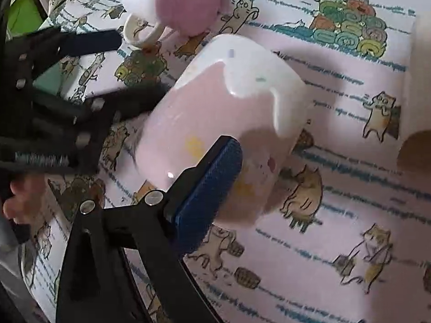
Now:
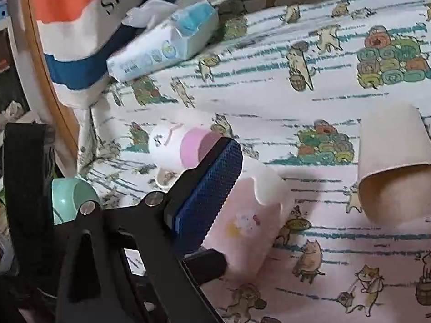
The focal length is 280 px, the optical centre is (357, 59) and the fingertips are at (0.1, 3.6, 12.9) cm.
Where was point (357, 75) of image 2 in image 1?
out of view
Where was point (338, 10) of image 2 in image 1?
out of view
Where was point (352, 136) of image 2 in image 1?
[391, 27]
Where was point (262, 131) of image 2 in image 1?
out of view
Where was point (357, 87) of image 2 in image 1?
out of view
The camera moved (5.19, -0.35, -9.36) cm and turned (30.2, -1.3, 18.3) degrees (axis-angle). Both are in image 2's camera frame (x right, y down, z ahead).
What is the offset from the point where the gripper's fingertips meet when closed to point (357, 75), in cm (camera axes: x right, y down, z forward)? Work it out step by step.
Match in image 1: out of view, so can't triangulate
Estimated depth ~ 29.5 cm
Right of the camera = (x - centre x) * depth / focal length = (357 - 357) * 29.5 / 280 = 0.0 cm
Down from the camera = (y - centre y) * depth / focal length = (75 - 59) * 29.5 / 280 = 1.7 cm
From the fingertips = (right, down, depth) - fingertips = (0.0, 1.7, 29.5) - (0.1, 3.6, 12.9) = (-0.1, -1.9, 16.6) cm
Between the fingers? no
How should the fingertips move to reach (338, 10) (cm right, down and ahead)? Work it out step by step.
Match in image 1: out of view, so can't triangulate
Estimated depth ~ 35.9 cm
Right of the camera = (x - centre x) * depth / focal length = (338 - 357) * 35.9 / 280 = -2.4 cm
Down from the camera = (y - centre y) * depth / focal length = (10 - 59) * 35.9 / 280 = -6.3 cm
From the fingertips = (right, down, depth) - fingertips = (-2.4, -6.3, 35.9) - (0.1, 3.6, 12.9) = (-2.5, -9.9, 23.0) cm
Between the fingers? no
